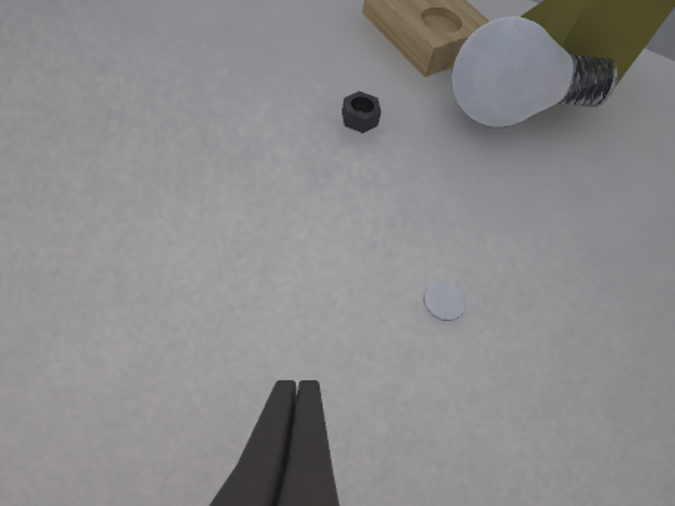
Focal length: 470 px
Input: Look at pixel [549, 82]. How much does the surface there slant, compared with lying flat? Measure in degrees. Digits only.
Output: 63
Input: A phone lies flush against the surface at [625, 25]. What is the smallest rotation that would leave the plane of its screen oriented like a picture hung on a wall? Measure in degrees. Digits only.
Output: 0
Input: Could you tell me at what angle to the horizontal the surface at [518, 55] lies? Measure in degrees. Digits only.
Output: 36
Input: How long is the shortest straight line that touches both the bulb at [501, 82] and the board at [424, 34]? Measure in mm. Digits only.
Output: 15
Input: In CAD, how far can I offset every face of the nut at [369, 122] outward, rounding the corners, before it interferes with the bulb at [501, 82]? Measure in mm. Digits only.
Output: 42
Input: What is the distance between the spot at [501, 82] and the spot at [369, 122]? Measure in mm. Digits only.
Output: 69
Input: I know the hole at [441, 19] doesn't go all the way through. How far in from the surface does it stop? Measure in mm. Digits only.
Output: 5
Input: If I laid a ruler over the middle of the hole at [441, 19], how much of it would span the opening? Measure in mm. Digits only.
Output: 26
